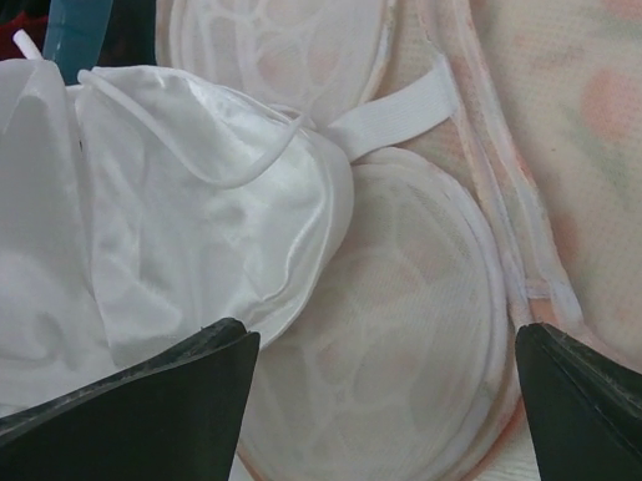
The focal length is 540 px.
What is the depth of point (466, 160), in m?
0.21
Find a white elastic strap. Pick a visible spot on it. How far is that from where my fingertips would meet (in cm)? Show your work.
Where the fingertips would meet: pixel (382, 332), depth: about 14.9 cm
White elastic strap: pixel (399, 116), depth: about 23.2 cm
Forward = object depth - fingertip depth = 23.2 - 14.9 = 8.3 cm
Right of the fingertips: about 0.6 cm
Down from the fingertips: about -8.2 cm
Straight-line distance = sqrt(forward^2 + right^2 + down^2) = sqrt(8.3^2 + 0.6^2 + (-8.2)^2) = 11.7 cm
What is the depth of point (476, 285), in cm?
20.1
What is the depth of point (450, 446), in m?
0.19
